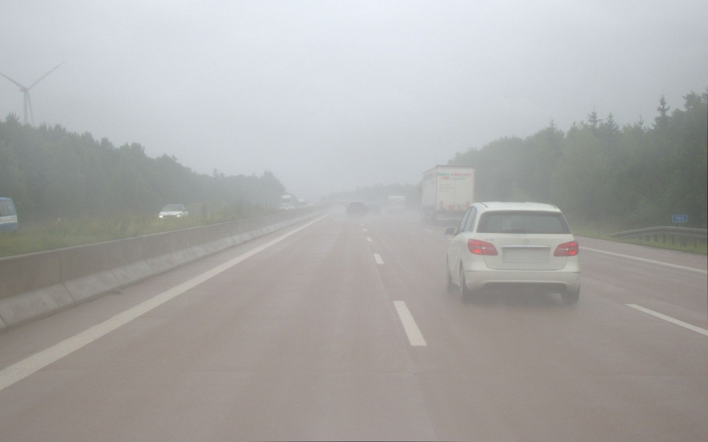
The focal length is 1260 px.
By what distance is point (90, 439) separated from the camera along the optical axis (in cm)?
804

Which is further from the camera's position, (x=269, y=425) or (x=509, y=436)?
(x=269, y=425)

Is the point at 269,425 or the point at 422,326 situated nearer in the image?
the point at 269,425

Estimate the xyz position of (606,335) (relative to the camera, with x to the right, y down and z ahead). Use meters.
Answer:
(3.41, 1.59, 16.93)

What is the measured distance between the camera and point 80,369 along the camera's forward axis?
11501 mm

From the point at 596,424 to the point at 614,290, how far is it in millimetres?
8351

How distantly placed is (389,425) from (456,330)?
8327mm

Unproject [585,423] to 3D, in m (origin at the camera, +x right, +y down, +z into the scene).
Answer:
(1.64, 1.45, 8.90)

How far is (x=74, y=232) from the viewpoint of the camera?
21.6 metres

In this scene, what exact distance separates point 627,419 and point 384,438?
186cm

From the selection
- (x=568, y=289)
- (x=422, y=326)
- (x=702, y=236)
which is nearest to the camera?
(x=422, y=326)

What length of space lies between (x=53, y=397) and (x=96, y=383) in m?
0.74

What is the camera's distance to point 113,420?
28.9 feet

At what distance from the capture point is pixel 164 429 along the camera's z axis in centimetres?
834

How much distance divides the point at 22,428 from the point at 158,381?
7.75 ft

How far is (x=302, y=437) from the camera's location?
326 inches

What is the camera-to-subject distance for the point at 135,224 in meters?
24.1

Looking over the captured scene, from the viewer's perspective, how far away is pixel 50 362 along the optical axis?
39.0 ft

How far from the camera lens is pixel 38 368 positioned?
11.3 m

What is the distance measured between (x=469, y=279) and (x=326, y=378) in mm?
6437

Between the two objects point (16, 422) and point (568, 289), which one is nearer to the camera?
point (16, 422)

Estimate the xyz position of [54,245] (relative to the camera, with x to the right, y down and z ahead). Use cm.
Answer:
(-420, 40, 1784)

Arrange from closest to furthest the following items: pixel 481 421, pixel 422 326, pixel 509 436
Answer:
pixel 509 436 < pixel 481 421 < pixel 422 326
